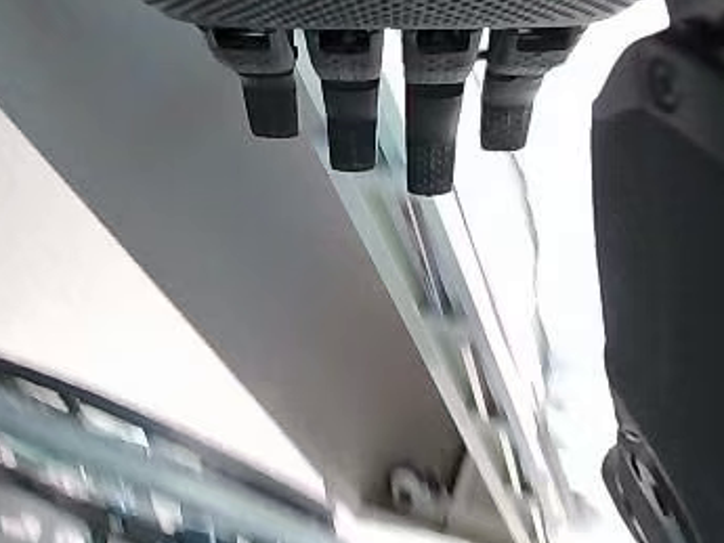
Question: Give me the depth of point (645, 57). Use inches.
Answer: 2.4 inches

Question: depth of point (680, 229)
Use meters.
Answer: 0.063 meters

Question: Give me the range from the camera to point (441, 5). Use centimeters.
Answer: 7.2 centimeters

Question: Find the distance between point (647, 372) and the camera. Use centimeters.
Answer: 7.6 centimeters

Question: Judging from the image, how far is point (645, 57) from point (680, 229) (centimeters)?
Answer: 1.8 centimeters

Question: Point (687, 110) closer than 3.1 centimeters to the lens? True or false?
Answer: false

